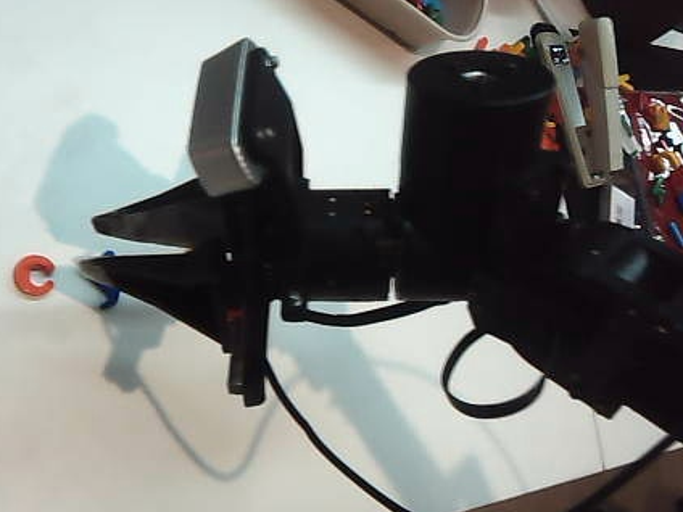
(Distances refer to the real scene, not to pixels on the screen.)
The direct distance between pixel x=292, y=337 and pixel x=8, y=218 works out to 20.4 centimeters.
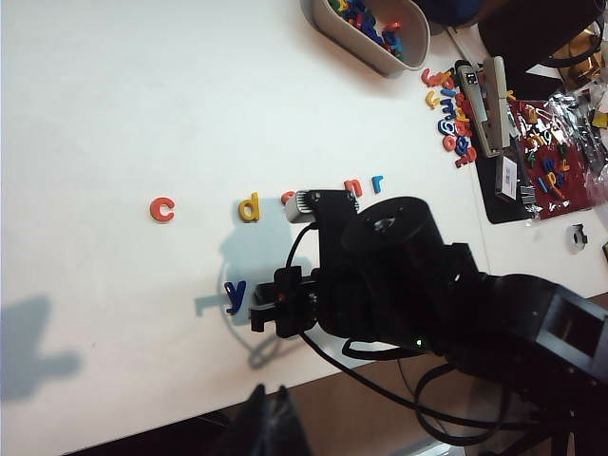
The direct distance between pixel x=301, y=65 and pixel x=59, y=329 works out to 40.6 centimeters.
